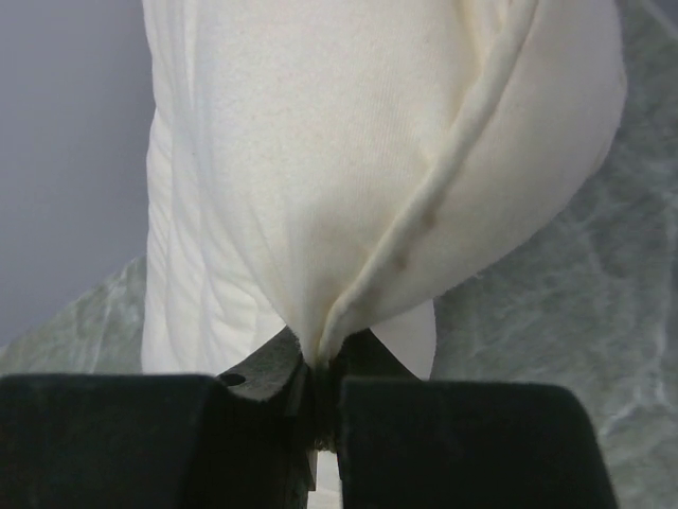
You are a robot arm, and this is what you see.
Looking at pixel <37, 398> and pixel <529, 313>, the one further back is pixel <529, 313>.
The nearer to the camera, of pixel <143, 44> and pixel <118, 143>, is pixel <143, 44>.
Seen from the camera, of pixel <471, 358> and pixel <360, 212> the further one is pixel <471, 358>.
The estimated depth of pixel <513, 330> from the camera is 37.8cm.
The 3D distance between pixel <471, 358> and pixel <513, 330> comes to 4.6cm.
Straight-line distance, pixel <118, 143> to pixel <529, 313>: 40.5cm.
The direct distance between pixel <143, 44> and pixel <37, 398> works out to 34.1cm.
